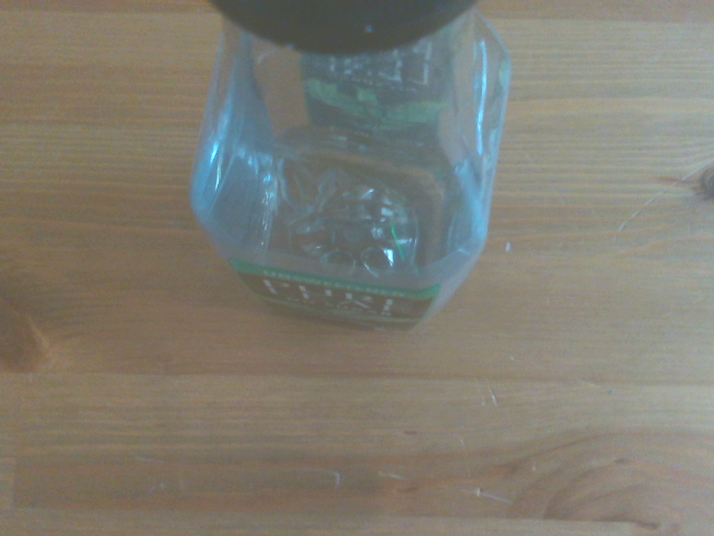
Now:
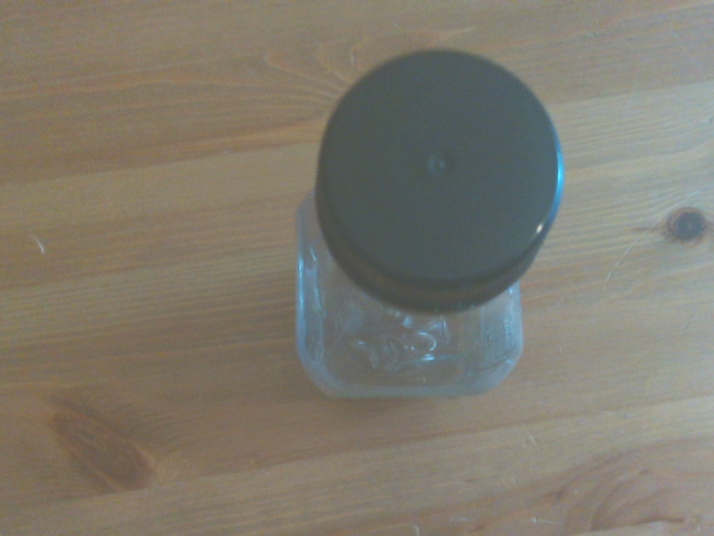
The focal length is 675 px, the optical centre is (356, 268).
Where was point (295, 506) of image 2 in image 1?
[200, 425]
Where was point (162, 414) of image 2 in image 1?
[67, 294]
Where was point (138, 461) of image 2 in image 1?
[29, 342]
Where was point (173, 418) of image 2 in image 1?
[79, 300]
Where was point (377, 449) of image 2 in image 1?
[309, 378]
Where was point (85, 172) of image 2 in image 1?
[36, 7]
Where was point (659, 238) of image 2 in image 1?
[689, 193]
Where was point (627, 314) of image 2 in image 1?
[635, 274]
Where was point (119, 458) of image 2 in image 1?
[8, 334]
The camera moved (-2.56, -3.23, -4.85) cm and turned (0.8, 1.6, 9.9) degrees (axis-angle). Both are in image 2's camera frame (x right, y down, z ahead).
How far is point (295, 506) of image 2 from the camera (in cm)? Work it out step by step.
Same point in image 1: (200, 425)
Lens distortion: small
Corrected for the turn = (200, 425) rotated by (-0.8, -1.6, -9.9) degrees = (210, 462)
Parallax in x = 210 − 295 = -85 px
Pixels from centre = 210 − 356 = -146 px
Depth = (focal length × move right − pixels from centre × move ahead) ÷ parallax = (675 × (-2.56) − (-146) × (-4.85)) ÷ (-85) = (-1728 − 708.1) ÷ (-85) = -2436.1 ÷ (-85) = 28.7 cm
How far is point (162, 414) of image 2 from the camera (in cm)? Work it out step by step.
Same point in image 1: (67, 294)
Lens distortion: small
Corrected for the turn = (67, 294) rotated by (-0.8, -1.6, -9.9) degrees = (54, 355)
Parallax in x = 54 − 162 = -108 px
Pixels from centre = 54 − 356 = -302 px
Depth = (focal length × move right − pixels from centre × move ahead) ÷ parallax = (675 × (-2.56) − (-302) × (-4.85)) ÷ (-108) = (-1728 − 1464.7) ÷ (-108) = -3192.7 ÷ (-108) = 29.6 cm
